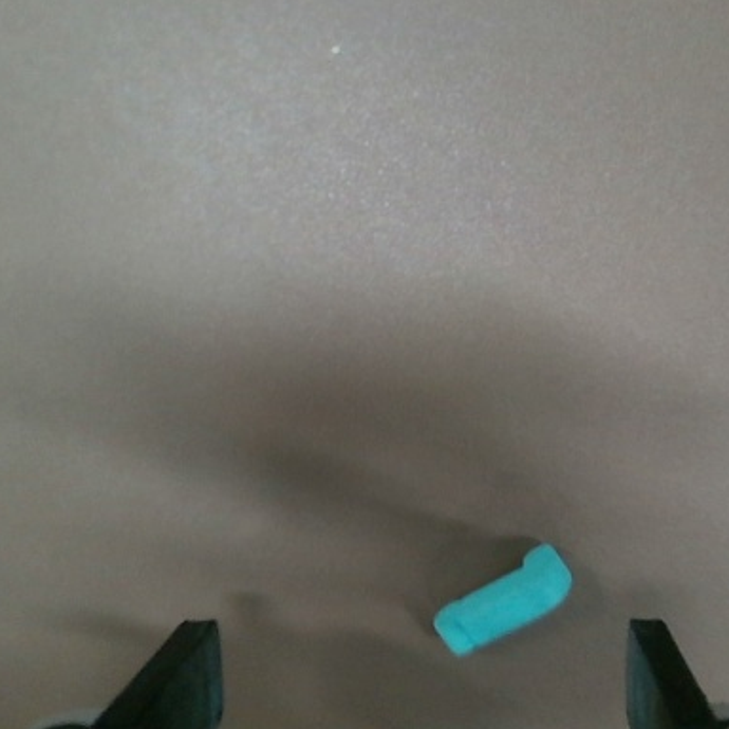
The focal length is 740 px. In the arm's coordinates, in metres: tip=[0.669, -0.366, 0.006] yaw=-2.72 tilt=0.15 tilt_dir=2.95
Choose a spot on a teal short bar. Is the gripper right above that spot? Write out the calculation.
Teal short bar: pixel (504, 602)
Where the gripper would land: (421, 610)
Gap right in the picture: about 0.018 m
Gap up in the picture: about 0.006 m
Picture right, in the arm's axes = (cos(yaw), sin(yaw)) = (cos(-2.72), sin(-2.72)) = (-0.912, -0.409)
Picture up, in the arm's axes = (-sin(yaw), cos(yaw)) = (0.409, -0.912)
Move = gap right * picture right + gap up * picture up = 0.018 * (-0.912, -0.409) + 0.006 * (0.409, -0.912) = (-0.014, -0.013) m
Goal = tip + move = (0.669, -0.366) + (-0.014, -0.013) = (0.655, -0.379) m
Distance to move = sqrt((-0.014)^2 + (-0.013)^2) = 0.019 m
Lined up (within 0.02 m)? 0.019 < 0.02, so yes
